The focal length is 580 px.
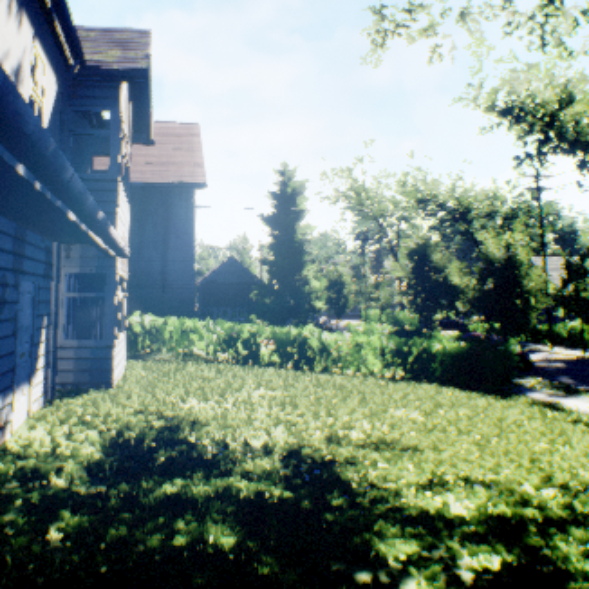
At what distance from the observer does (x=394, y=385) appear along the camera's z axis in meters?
19.9

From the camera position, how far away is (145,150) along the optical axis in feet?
87.2

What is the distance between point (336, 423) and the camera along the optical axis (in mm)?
11305

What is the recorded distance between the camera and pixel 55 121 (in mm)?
10228

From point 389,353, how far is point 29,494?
715 inches

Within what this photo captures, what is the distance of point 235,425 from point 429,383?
13.5m

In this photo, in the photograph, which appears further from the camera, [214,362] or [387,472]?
[214,362]

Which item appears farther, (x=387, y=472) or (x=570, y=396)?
(x=570, y=396)

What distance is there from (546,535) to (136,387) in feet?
26.7

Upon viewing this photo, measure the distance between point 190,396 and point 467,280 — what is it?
17.4 m

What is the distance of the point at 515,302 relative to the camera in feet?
88.0

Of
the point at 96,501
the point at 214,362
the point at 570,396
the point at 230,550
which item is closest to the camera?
the point at 230,550

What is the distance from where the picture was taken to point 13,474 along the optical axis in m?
6.22

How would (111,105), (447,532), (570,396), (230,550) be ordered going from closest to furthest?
(230,550)
(447,532)
(111,105)
(570,396)

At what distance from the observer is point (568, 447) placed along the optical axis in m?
12.6

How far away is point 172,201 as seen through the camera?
24.7m

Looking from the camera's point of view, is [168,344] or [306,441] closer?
[306,441]

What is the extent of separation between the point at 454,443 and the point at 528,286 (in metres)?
17.1

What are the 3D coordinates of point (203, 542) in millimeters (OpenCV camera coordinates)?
(-806, 2027, 5095)

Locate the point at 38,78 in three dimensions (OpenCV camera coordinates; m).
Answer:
(-4.45, -3.73, 9.10)

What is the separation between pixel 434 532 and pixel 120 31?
13.0 m

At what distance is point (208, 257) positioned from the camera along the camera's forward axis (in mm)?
78599

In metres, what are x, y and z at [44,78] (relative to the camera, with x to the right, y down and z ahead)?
(-4.34, -3.72, 9.09)
